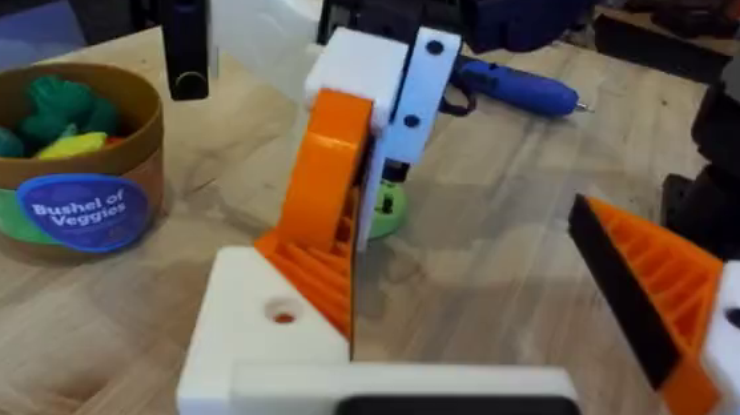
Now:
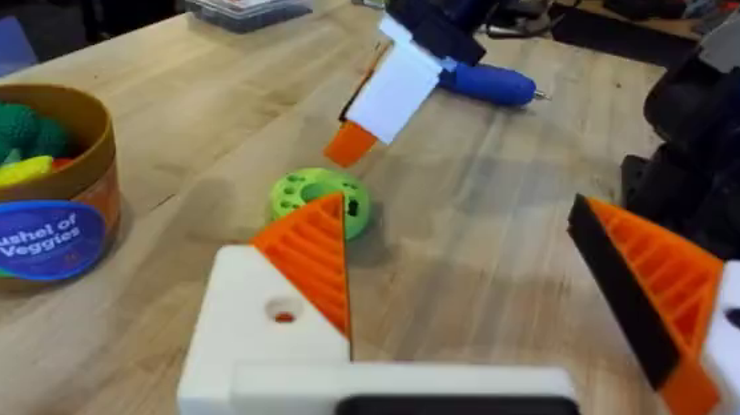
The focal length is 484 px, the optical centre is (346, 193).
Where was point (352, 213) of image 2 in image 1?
[385, 210]
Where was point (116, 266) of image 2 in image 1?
[156, 244]
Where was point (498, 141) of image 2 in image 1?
[536, 151]
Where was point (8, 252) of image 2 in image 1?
[59, 221]
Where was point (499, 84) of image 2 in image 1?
[541, 93]
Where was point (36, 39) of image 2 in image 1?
[85, 22]
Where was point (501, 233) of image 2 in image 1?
[534, 242]
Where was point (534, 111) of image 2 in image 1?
[575, 122]
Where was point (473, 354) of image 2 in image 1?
[499, 359]
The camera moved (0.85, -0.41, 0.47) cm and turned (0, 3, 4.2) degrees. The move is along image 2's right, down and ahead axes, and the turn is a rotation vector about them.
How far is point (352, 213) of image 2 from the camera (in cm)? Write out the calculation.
Same point in image 1: (385, 210)
Lens distortion: small
Without the rotation = (385, 210) rotated by (0, -3, -4.2) degrees = (361, 208)
Parallax in x = 361 − 352 = 9 px, too small to triangulate
Depth by eye ≈ 42.2 cm
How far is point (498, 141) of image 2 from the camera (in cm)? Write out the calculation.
Same point in image 1: (536, 151)
Lens distortion: small
Without the rotation = (536, 151) rotated by (0, -3, -4.2) degrees = (504, 139)
Parallax in x = 504 − 498 = 6 px, too small to triangulate
Depth by eye ≈ 57.8 cm
